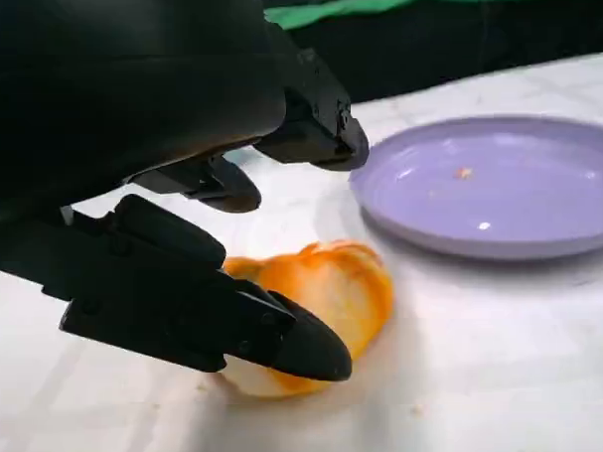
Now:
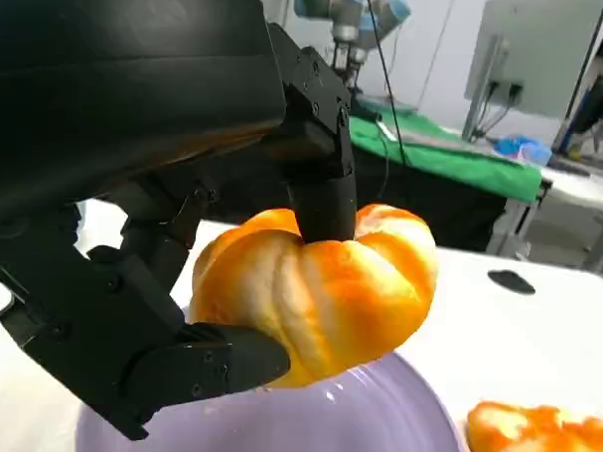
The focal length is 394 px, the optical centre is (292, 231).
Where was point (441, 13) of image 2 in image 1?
out of view
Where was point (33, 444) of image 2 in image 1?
[326, 237]
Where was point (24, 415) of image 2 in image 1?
[308, 228]
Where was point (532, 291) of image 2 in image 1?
out of view
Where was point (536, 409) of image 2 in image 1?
out of view
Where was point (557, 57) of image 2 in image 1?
out of view
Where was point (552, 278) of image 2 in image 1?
out of view
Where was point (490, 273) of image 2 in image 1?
out of view
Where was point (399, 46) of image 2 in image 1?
out of view
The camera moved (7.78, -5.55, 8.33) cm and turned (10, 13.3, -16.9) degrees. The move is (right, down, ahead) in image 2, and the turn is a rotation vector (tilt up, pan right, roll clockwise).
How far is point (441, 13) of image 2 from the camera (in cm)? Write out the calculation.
In image 1: out of view, so can't triangulate
Depth: about 181.7 cm
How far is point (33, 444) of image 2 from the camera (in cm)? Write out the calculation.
In image 1: (326, 237)
Lens distortion: small
Without the rotation = (326, 237) rotated by (-10, -13.3, 16.9) degrees = (221, 303)
Disparity in x = 221 - 33 = 188 px
Pixels from centre = 221 - 292 = -71 px
Depth = (focal length * move right - pixels from centre * move ahead) / disparity = (394 * 7.78 - (-71) * 8.33) / 188 = (3065.32 - (-591.43)) / 188 = 3656.75 / 188 = 19.5 cm
